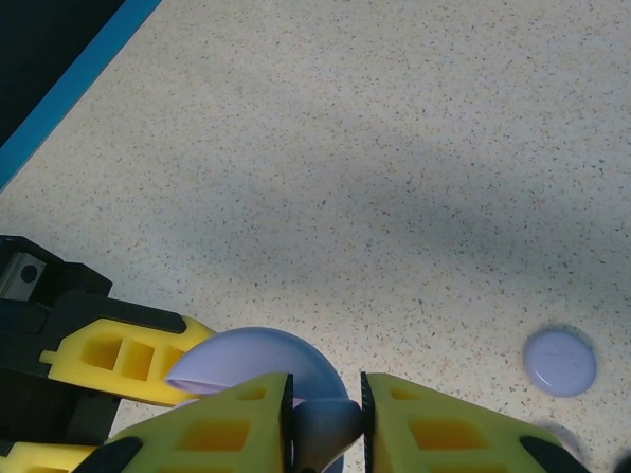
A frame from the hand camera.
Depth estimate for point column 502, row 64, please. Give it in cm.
It's about 42.7 cm away.
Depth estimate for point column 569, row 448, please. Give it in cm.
It's about 29.4 cm away.
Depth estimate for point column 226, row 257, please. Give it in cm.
It's about 42.3 cm away.
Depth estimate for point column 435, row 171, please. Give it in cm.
It's about 40.1 cm away.
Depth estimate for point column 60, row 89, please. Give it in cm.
It's about 59.4 cm away.
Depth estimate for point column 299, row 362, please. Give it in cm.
It's about 10.0 cm away.
